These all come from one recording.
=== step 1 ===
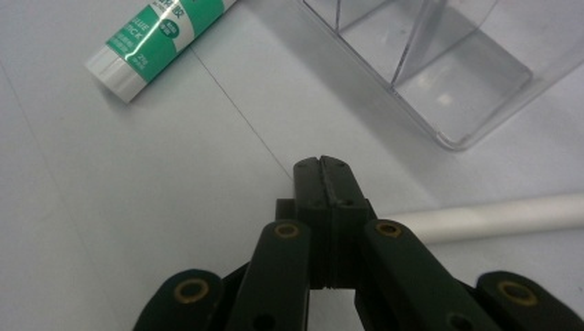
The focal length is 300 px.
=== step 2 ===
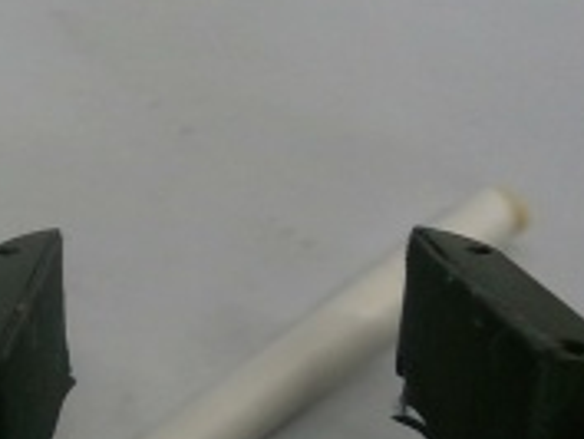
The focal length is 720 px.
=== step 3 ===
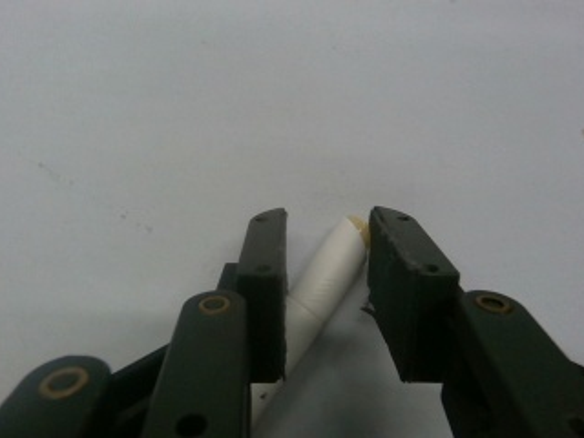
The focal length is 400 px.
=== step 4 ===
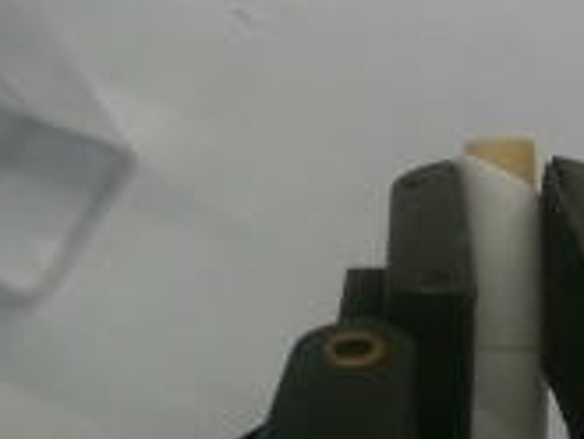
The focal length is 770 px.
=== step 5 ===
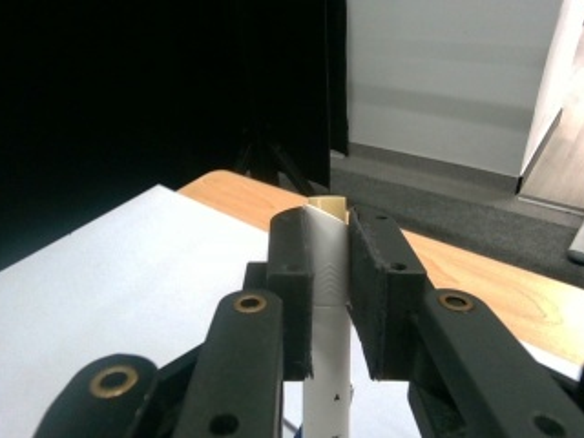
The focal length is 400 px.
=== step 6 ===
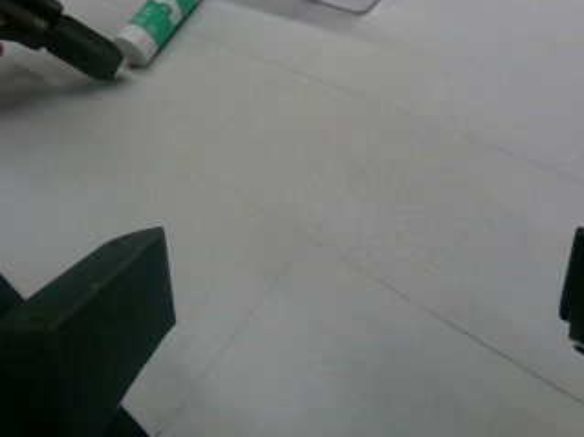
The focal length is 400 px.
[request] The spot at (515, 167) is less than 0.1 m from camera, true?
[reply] No
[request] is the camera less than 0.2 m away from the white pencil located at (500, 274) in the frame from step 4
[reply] Yes
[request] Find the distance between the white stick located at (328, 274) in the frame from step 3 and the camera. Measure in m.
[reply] 0.110 m, roughly.
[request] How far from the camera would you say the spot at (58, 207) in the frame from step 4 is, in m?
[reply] The camera is 0.257 m from the spot at (58, 207) in the frame from step 4.
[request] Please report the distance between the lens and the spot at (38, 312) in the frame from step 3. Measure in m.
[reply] It's about 0.114 m away.
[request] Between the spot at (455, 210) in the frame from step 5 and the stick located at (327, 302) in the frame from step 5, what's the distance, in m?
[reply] About 1.469 m, straight-line.
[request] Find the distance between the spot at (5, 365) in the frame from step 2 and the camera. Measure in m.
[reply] I'd say 0.066 m.
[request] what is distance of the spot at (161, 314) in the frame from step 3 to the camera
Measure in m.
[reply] Depth: 0.114 m.
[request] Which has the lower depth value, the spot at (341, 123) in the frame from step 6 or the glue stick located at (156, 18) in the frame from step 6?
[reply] It looks like the spot at (341, 123) in the frame from step 6 is nearer.
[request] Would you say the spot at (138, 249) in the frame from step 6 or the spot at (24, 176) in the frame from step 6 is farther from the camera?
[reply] The spot at (24, 176) in the frame from step 6, by depth.
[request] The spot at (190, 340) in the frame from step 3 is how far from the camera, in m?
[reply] Somewhere near 0.060 m.
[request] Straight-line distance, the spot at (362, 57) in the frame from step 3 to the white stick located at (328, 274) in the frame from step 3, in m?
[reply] About 0.075 m.
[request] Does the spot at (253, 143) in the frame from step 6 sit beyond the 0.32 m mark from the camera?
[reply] No
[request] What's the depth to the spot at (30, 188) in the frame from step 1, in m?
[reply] Roughly 0.144 m from the viewpoint.
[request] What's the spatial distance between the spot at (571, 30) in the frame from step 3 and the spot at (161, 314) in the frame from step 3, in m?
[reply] Roughly 0.164 m in a straight line.
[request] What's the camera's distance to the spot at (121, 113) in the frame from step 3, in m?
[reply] I'd say 0.128 m.
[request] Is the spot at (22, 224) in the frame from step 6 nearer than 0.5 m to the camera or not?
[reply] Yes
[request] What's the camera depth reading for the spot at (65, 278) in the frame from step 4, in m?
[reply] It's roughly 0.244 m from the lens.
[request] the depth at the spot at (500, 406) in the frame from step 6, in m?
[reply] Approximately 0.142 m.
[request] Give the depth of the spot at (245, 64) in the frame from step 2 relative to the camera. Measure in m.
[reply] The camera is 0.160 m from the spot at (245, 64) in the frame from step 2.
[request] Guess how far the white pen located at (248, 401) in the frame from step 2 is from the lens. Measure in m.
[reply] Close to 0.137 m.
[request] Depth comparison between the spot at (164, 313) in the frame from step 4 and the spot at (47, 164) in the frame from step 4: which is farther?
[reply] The spot at (47, 164) in the frame from step 4 lies farther out.
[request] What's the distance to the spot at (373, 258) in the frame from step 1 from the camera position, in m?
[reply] Approximately 0.063 m.
